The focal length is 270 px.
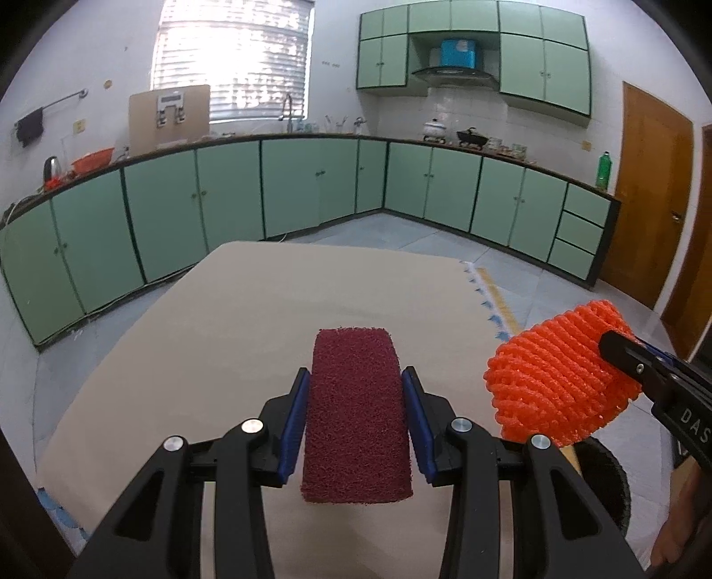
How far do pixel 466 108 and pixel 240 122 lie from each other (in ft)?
6.777

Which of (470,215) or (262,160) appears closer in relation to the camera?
(262,160)

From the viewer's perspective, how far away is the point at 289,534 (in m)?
0.134

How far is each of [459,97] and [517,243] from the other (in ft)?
5.190

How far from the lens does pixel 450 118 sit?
2.158m

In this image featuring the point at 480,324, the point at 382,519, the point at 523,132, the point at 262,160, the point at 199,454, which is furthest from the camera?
the point at 523,132

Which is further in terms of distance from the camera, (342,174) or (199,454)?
(342,174)

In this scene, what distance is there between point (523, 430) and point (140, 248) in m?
1.647

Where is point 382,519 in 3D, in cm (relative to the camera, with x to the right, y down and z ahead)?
(1.8, 15.4, 14.9)

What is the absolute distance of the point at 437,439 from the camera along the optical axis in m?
0.071

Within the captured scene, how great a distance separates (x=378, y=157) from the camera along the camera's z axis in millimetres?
2253

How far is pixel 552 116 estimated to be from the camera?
58.31 inches

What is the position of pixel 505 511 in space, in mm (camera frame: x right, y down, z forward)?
(118, 164, 145)

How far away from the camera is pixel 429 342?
0.313m

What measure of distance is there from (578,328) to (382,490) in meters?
0.147

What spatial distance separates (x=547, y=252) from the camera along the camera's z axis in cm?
172.9

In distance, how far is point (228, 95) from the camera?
144.3cm

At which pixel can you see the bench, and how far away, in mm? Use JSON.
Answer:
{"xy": [223, 321], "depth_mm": 325}
